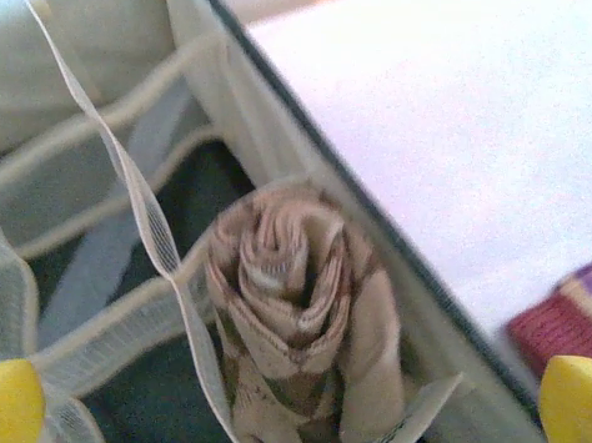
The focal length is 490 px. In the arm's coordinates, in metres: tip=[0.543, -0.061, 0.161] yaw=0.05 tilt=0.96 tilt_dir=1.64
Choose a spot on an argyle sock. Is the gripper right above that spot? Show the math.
Argyle sock: at (300, 341)
Spot straight below the gripper: (295, 421)
Gap right in the picture ≈ 0.002 m
Gap up in the picture ≈ 0.019 m
Picture right, in the arm's axes = (cos(yaw), sin(yaw)) = (cos(0.05), sin(0.05)) = (0.999, 0.050)
Picture up, in the arm's axes = (-sin(yaw), cos(yaw)) = (-0.050, 0.999)
Move = gap right × picture right + gap up × picture up = 0.002 × (0.999, 0.050) + 0.019 × (-0.050, 0.999) = (0.001, 0.019) m
Goal = tip + move = (0.543, -0.061) + (0.001, 0.019) = (0.544, -0.042) m
Distance to move = √(0.001² + 0.019²) = 0.019 m
Lined up (within 0.02 m)? 0.019 < 0.02, so yes
